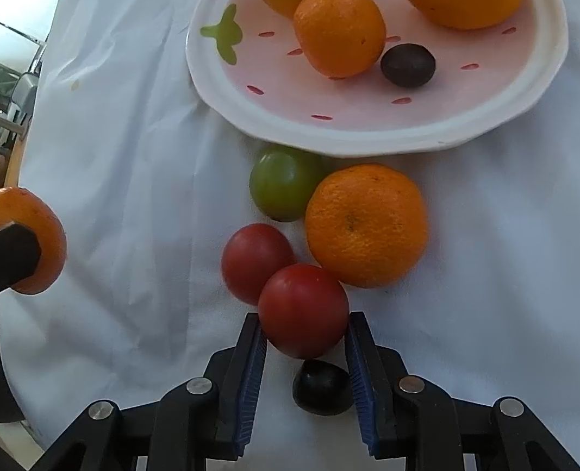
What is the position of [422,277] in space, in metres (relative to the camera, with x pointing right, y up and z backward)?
(0.049, -0.016, -0.118)

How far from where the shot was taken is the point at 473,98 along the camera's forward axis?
0.375ft

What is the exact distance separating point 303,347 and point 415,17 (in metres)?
0.165

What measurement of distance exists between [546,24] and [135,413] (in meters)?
0.209

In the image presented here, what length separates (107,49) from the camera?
0.195 metres

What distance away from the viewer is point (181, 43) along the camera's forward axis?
0.176 meters

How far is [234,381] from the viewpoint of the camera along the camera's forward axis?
8.1 cm

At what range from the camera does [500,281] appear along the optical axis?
0.104 meters

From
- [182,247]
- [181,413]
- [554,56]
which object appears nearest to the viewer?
[181,413]

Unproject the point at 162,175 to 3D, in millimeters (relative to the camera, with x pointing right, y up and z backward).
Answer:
(-66, 31, -162)

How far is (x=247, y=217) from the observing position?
5.84 inches

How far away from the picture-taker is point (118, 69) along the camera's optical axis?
7.35 inches

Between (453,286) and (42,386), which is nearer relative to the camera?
(453,286)

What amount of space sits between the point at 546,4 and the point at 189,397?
0.677ft

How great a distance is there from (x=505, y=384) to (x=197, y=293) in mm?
137

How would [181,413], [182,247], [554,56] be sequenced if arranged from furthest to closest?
[182,247]
[554,56]
[181,413]

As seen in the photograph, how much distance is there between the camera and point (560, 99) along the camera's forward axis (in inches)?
3.90

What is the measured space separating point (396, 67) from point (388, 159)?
43mm

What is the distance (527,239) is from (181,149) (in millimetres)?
161

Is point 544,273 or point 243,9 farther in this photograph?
point 243,9

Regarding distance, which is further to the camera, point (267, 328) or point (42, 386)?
point (42, 386)

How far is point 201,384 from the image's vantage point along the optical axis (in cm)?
7.8

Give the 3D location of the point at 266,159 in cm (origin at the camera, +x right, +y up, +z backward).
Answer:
(-0.9, 3.0, -13.0)
